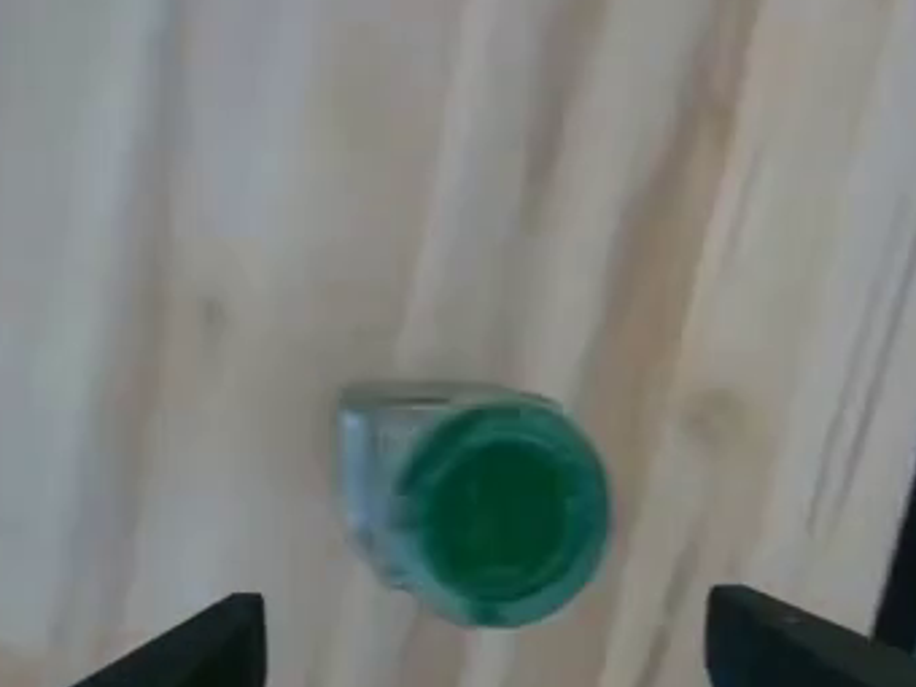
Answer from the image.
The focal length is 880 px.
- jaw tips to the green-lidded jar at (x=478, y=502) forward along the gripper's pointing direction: 0.06 metres.
